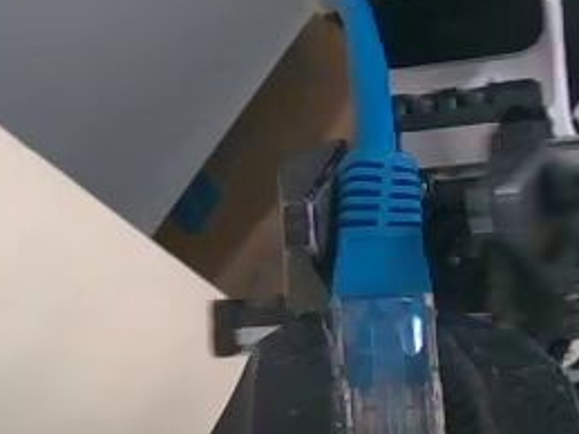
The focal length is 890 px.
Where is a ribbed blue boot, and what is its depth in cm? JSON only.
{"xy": [381, 220], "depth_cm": 10.9}
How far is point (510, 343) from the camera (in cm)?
8.8
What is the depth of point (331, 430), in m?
0.072
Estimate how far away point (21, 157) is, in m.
0.604
